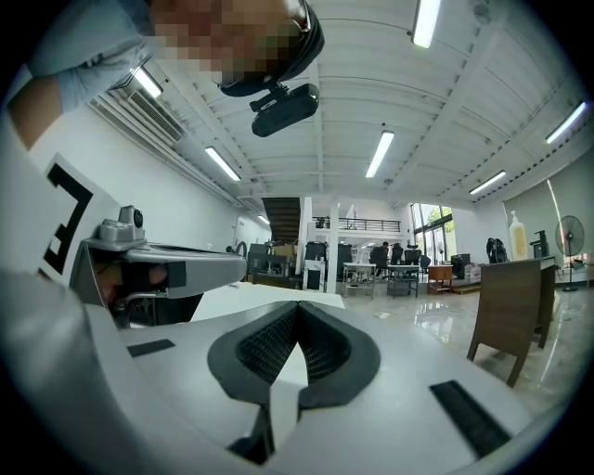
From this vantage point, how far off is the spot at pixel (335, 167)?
9.9 feet

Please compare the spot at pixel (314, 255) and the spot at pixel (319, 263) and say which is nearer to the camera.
the spot at pixel (319, 263)

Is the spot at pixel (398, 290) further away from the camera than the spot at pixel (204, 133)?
yes

